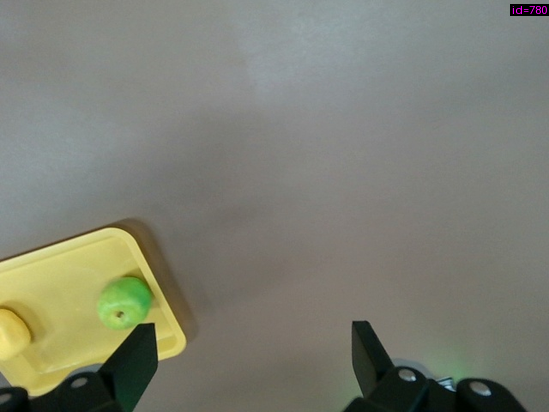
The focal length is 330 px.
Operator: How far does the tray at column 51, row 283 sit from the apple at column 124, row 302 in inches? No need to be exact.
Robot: A string stretched from the apple at column 124, row 302 to the tray at column 51, row 283 would measure 6 in.
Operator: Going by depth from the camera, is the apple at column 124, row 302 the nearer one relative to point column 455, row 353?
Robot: yes
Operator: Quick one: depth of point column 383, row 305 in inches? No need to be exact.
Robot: The z-distance from the camera to point column 383, row 305 is 24 in.
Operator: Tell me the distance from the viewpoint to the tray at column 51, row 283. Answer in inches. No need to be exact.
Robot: The tray at column 51, row 283 appears at a camera distance of 22 in.
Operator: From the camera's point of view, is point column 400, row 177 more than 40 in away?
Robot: no
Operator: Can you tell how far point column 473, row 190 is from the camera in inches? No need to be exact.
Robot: The depth at point column 473, row 190 is 22 in.
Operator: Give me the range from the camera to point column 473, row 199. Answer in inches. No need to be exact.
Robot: Along the camera's viewing axis, point column 473, row 199 is 22 in out.
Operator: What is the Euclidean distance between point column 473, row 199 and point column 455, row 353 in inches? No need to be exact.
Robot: The vector from point column 473, row 199 to point column 455, row 353 has a length of 13 in.
